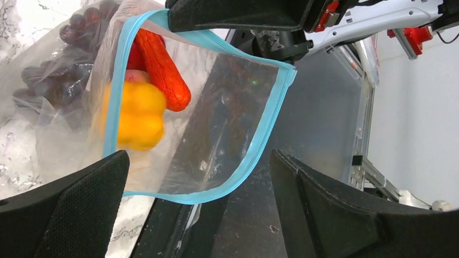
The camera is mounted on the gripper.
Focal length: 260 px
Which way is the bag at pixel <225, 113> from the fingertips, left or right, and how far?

1.3 inches right

